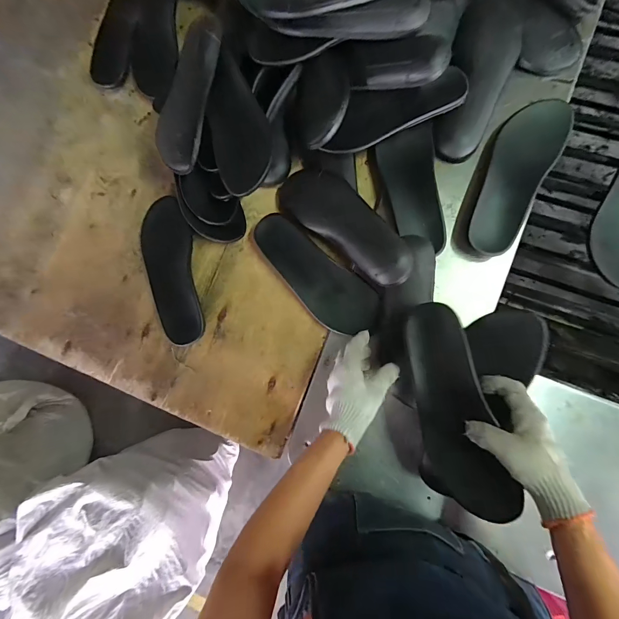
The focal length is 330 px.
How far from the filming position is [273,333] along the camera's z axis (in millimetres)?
570

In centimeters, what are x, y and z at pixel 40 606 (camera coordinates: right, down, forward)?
(-85.1, 93.8, 103.1)

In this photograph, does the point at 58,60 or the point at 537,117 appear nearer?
the point at 537,117

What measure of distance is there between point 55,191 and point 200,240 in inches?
12.91

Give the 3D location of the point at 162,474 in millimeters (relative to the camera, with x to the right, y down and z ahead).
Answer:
(-473, 528, 1047)

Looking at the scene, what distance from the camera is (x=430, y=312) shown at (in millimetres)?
451

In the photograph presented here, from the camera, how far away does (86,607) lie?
1.002 m

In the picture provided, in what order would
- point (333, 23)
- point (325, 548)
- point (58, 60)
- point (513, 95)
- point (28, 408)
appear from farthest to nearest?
point (28, 408) > point (58, 60) > point (513, 95) > point (333, 23) > point (325, 548)

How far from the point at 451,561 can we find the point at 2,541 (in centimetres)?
157.6

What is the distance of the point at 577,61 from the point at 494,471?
0.665 metres

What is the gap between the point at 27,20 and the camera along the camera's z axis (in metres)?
0.722

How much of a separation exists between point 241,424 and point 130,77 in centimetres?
70.7

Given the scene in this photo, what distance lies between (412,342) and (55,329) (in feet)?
2.158

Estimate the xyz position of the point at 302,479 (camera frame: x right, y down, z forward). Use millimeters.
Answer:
(-8, 208, 398)

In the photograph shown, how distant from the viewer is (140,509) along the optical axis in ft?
3.314

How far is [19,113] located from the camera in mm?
677

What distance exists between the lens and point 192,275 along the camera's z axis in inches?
22.96

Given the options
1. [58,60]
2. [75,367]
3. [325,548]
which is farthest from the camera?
[58,60]

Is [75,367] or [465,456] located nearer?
[465,456]

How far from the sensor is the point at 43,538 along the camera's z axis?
103.1cm

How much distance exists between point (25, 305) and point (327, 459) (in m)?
0.660

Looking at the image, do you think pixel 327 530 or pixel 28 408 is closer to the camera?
pixel 327 530

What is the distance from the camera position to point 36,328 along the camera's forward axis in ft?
2.095
